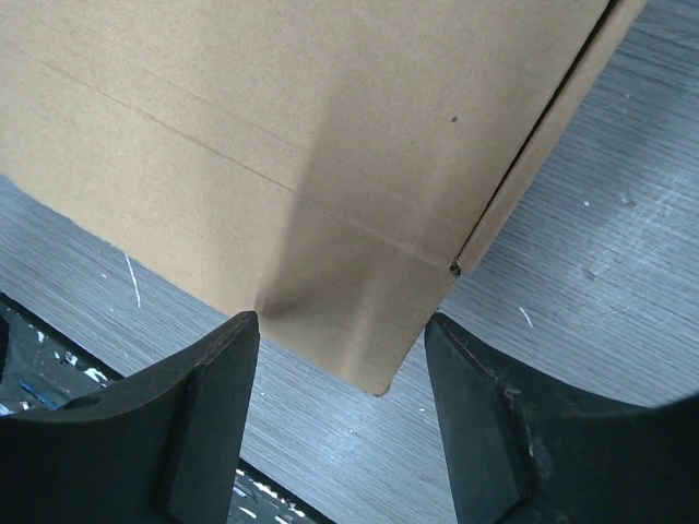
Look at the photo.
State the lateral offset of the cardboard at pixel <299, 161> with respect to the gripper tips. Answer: Left 1.0 centimeters
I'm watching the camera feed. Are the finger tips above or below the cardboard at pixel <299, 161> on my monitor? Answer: Below
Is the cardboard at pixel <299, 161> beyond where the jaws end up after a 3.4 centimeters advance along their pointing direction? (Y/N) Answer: N
